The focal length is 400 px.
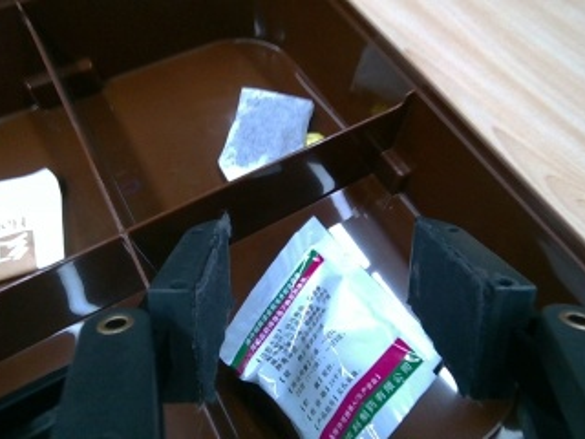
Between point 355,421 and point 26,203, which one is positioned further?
point 26,203

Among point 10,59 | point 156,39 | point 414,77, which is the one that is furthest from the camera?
point 156,39

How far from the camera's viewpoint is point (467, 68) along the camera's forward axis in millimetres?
255

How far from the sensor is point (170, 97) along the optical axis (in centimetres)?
22.1

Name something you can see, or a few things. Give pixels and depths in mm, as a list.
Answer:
- glossy brown divided tray [174, 101]: 219 mm
- white sachet [329, 344]: 158 mm

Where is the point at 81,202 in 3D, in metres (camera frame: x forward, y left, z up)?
(0.188, 0.102, 0.008)

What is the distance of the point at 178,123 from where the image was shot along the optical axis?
0.213 m

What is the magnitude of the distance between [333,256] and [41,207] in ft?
0.444

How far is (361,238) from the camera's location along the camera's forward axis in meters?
0.190

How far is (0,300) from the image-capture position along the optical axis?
0.123m

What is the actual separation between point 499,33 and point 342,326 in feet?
0.780

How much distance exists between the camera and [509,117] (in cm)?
23.9

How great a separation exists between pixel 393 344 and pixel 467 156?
3.17 inches

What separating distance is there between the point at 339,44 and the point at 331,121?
1.60 inches

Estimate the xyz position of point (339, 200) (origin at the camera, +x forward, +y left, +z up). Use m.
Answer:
(0.199, -0.023, 0.010)

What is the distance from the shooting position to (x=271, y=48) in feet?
0.797

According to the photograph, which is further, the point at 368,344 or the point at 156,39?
the point at 156,39

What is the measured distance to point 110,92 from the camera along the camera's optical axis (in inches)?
8.61
